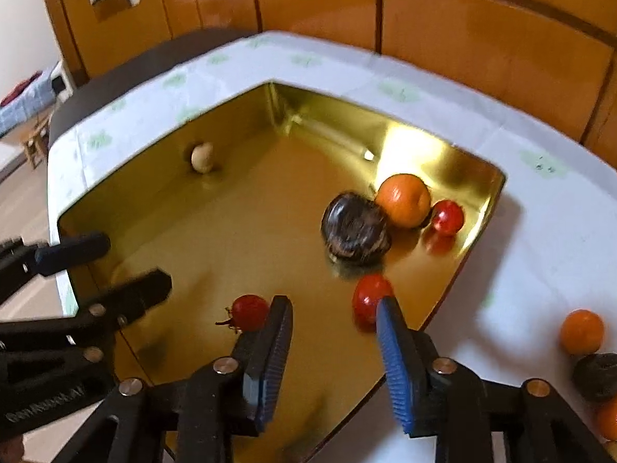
Centered and lined up on top of the red tomato at (449, 218), would the dark wrinkled fruit at (354, 225) extend past both ends of it? Answer in JSON. Answer: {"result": "yes"}
If I'm setting the red tomato at (449, 218) down, will it need more room than the dark wrinkled fruit at (354, 225)? Answer in JSON. Answer: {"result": "no"}
If things can only be pushed rightward in the camera's view, which of the red tomato at (449, 218) or the dark wrinkled fruit at (354, 225) should be pushed to widen the gap between them? Answer in JSON. Answer: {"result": "the red tomato"}
Answer false or true: the dark wrinkled fruit at (354, 225) is to the left of the red tomato at (449, 218). Answer in JSON. Answer: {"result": "true"}
